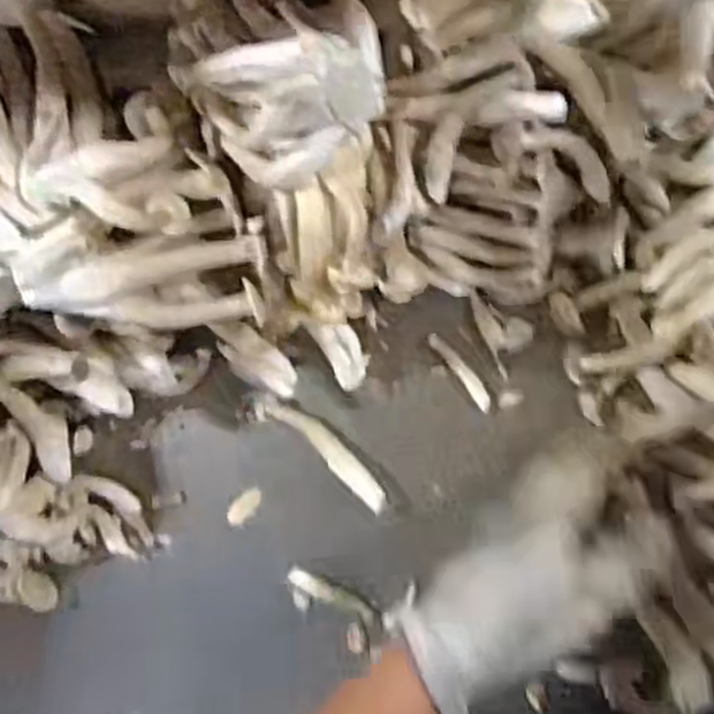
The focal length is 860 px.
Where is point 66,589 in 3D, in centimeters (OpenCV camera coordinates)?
(-18.5, 14.8, 56.7)

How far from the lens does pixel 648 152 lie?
50.0 centimetres

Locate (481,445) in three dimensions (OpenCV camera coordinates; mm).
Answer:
(77, 52, 515)

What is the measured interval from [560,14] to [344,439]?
0.274m

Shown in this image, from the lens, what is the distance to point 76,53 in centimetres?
45.4

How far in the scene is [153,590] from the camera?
1.817ft

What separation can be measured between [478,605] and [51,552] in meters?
0.295

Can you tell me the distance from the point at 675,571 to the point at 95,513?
352mm

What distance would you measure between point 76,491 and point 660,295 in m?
0.375

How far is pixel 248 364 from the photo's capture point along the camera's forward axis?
0.495m

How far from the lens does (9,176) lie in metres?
0.428

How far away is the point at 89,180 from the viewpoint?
1.351 ft

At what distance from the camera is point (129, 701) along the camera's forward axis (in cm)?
55.9

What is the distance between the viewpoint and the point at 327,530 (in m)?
0.529

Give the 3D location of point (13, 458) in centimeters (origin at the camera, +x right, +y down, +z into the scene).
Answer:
(-20.9, 6.1, 53.9)

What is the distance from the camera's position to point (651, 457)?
0.479 meters
